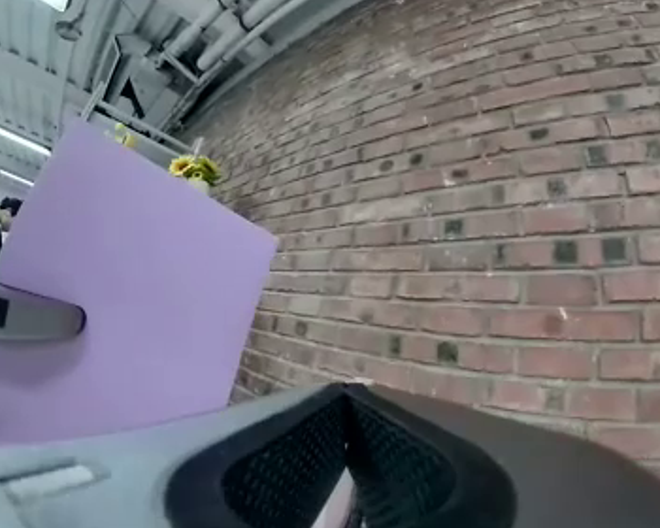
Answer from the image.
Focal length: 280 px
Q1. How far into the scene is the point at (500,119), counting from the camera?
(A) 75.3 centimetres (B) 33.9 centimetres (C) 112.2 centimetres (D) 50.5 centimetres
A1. D

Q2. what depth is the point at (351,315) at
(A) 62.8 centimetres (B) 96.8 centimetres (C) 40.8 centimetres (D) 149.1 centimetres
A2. A

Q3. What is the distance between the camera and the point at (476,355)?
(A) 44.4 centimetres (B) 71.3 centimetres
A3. A

